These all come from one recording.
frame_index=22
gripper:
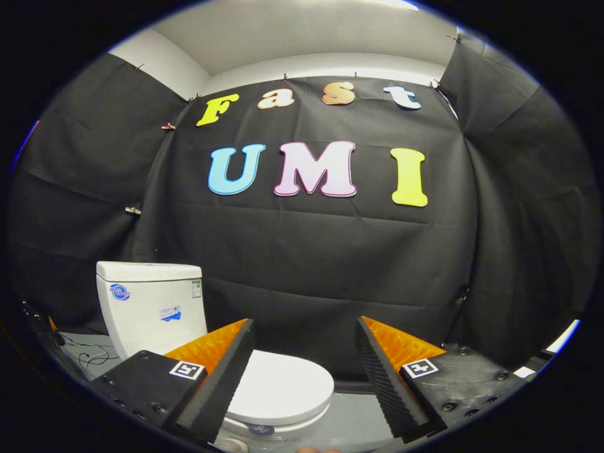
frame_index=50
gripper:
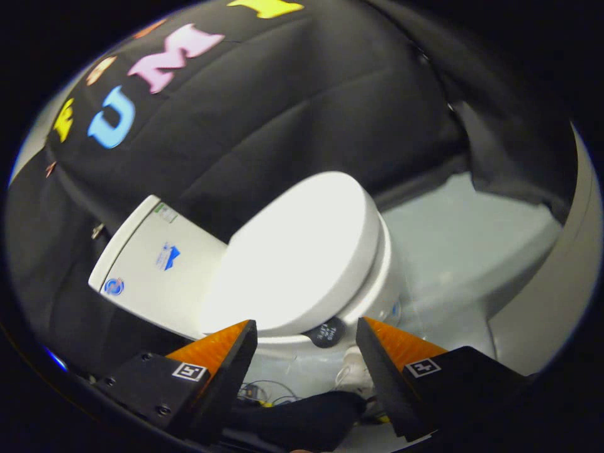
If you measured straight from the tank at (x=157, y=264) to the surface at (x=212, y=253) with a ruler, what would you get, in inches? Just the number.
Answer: 7.6
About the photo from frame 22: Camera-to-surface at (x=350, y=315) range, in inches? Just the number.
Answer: 28.4
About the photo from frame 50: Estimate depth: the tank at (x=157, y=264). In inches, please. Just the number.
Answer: 17.0
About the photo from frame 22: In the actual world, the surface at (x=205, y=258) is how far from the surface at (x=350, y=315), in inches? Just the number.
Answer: 28.9
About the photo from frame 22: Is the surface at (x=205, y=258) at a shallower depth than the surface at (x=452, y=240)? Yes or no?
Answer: no
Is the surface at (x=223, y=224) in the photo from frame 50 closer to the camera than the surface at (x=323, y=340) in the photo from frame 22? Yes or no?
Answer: no
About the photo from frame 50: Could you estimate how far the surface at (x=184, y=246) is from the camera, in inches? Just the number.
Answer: 20.9
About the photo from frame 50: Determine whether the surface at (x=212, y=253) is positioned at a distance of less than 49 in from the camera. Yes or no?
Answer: yes
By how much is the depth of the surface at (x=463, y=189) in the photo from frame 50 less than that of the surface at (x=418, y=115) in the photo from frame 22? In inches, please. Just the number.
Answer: 12.4
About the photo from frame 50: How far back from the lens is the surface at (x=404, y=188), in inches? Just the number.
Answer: 27.9
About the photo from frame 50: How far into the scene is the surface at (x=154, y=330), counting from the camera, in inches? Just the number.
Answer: 34.1
